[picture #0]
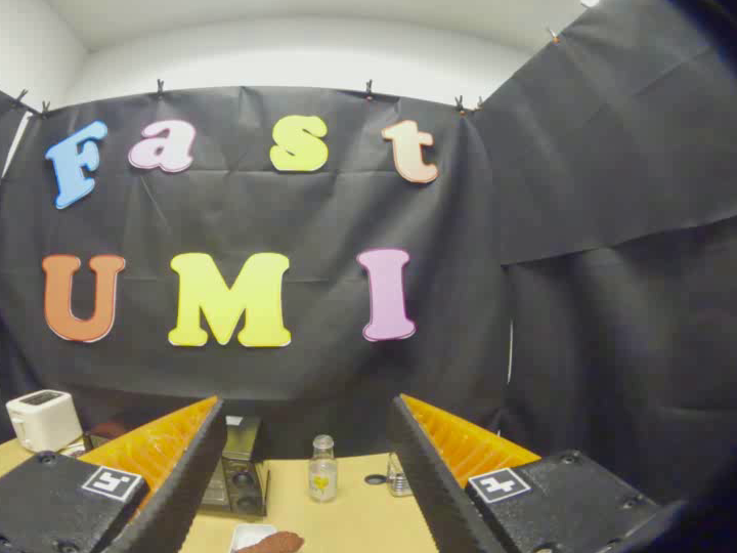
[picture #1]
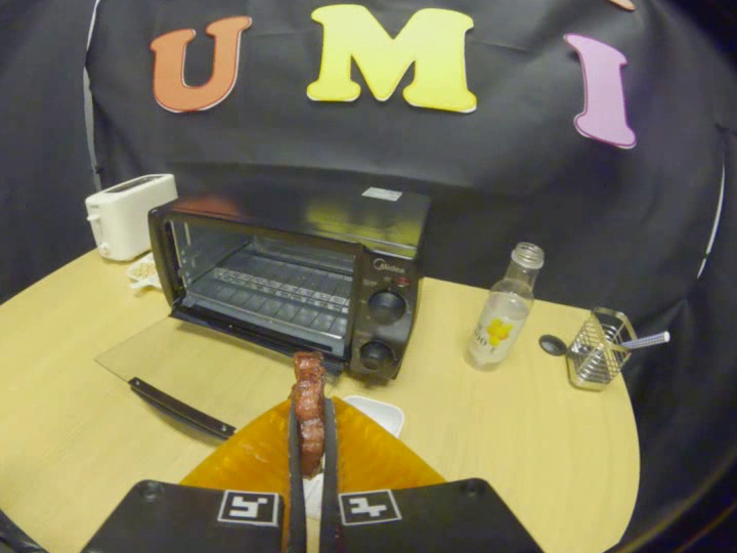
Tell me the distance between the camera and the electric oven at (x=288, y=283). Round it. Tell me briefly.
I'd estimate 51 cm.
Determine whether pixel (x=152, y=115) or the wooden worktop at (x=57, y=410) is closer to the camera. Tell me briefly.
That's the wooden worktop at (x=57, y=410).
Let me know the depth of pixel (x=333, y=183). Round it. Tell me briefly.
Estimated at 65 cm.
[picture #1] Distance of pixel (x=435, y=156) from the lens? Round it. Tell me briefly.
I'd estimate 58 cm.
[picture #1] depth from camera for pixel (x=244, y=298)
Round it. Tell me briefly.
46 cm from the camera.
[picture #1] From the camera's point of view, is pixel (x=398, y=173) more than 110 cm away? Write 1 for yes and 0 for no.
0
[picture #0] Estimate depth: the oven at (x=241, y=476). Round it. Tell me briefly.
Roughly 42 cm.
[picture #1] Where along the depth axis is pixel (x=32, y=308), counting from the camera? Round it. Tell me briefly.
I'd estimate 38 cm.
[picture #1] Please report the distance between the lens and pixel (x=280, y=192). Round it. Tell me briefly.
I'd say 44 cm.
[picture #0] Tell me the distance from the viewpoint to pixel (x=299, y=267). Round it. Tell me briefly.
It's roughly 88 cm from the lens.
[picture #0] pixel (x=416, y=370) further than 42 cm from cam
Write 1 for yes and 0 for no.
1
